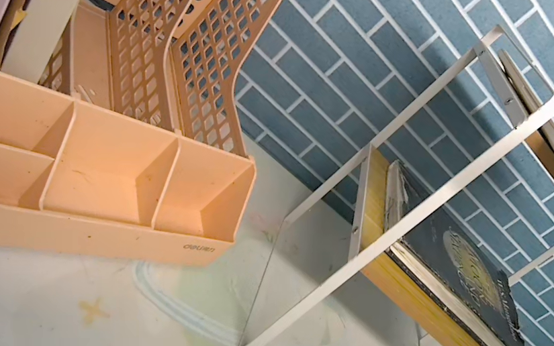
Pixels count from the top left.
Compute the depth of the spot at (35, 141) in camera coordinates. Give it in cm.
It's roughly 37.9cm from the lens.
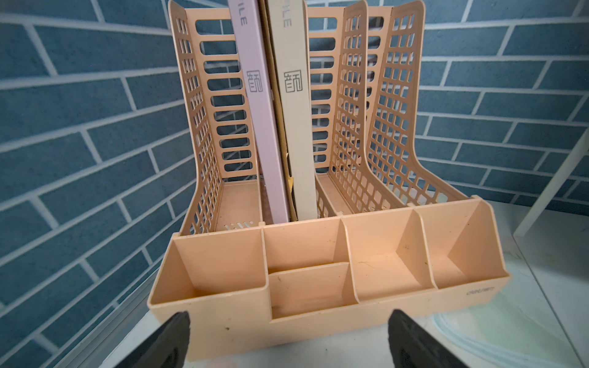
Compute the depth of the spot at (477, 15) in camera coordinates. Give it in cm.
It's roughly 30.0cm from the lens.
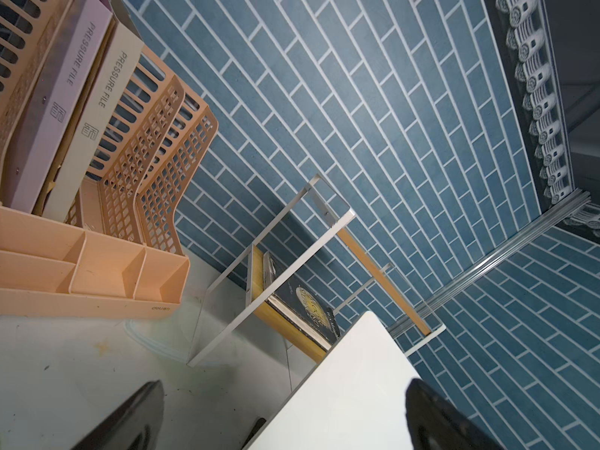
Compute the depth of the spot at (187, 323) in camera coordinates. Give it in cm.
It's roughly 45.5cm from the lens.
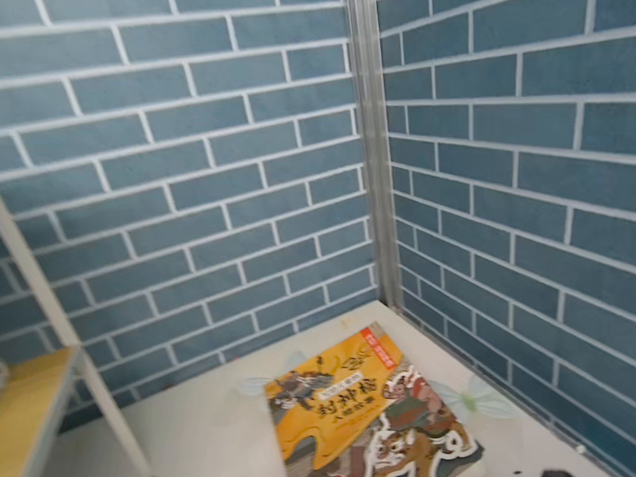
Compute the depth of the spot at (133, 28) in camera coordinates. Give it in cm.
It's roughly 48.0cm from the lens.
